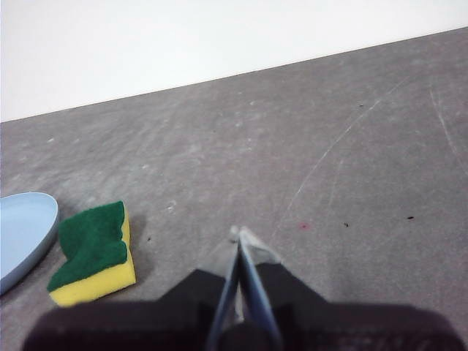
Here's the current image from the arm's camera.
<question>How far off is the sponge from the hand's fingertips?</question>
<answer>0.207 m</answer>
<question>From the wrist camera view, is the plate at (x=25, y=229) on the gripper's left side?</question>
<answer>yes</answer>
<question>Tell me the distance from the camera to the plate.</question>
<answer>0.400 m</answer>
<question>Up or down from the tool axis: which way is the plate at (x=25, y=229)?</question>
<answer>down</answer>
